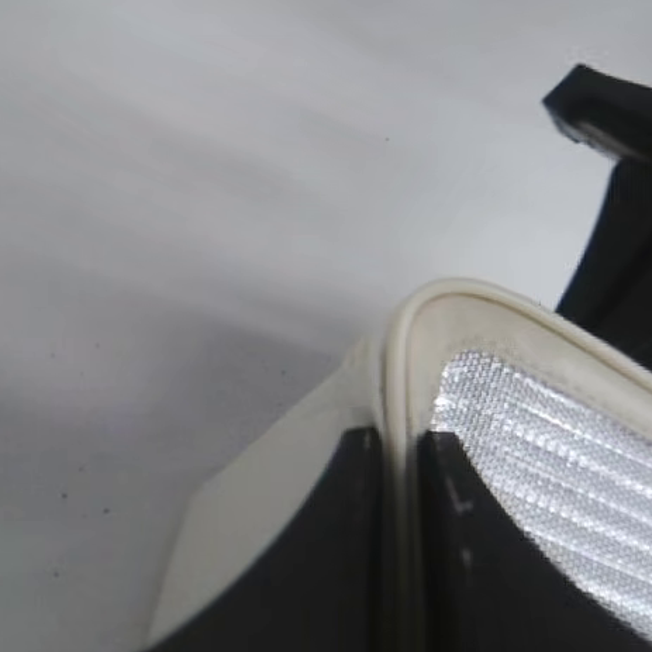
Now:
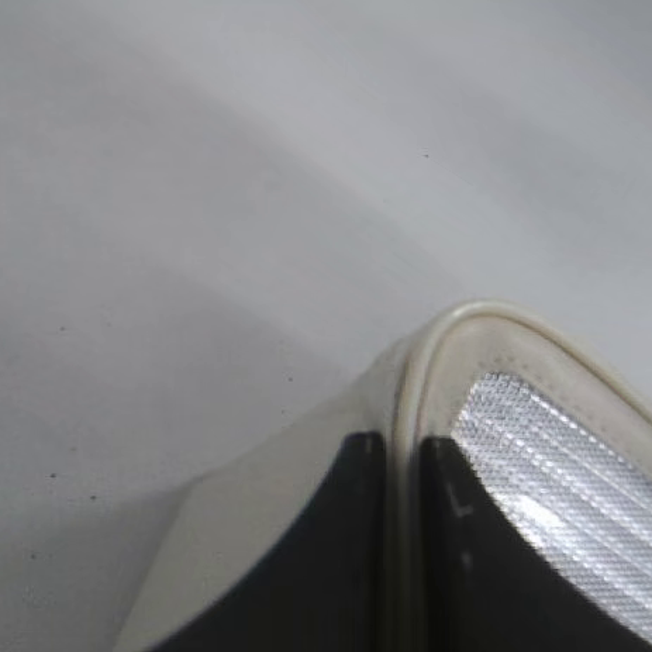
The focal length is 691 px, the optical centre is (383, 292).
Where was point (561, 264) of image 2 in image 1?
[517, 235]
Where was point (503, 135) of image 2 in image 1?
[442, 120]
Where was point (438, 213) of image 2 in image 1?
[389, 206]
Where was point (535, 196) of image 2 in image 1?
[483, 174]
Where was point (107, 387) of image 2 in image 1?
[84, 428]
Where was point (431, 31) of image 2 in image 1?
[356, 30]
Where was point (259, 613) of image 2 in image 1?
on the gripper
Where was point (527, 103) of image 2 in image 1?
[462, 85]
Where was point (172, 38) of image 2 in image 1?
[99, 78]
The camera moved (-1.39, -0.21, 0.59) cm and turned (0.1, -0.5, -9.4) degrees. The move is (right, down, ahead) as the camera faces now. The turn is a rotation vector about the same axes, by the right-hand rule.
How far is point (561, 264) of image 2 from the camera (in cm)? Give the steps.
In image 1: (517, 235)
Lens distortion: small
Corrected for the turn = (517, 235) rotated by (-0.1, 0.5, 9.4) degrees = (531, 259)
Shift in x = 531 - 561 = -30 px
Pixels from centre = 531 - 383 = 148 px
Depth = (focal length · move right - pixels from centre · move ahead) / shift = (691 · (-1.39) - 148 · 0.59) / (-30) = (-960.49 - 87.32) / (-30) = -1047.81 / (-30) = 34.9 cm
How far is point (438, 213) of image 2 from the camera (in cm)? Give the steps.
In image 1: (389, 206)
Lens distortion: small
Corrected for the turn = (389, 206) rotated by (-0.1, 0.5, 9.4) degrees = (409, 210)
Shift in x = 409 - 438 = -29 px
Pixels from centre = 409 - 383 = 26 px
Depth = (focal length · move right - pixels from centre · move ahead) / shift = (691 · (-1.39) - 26 · 0.59) / (-29) = (-960.49 - 15.34) / (-29) = -975.83 / (-29) = 33.6 cm
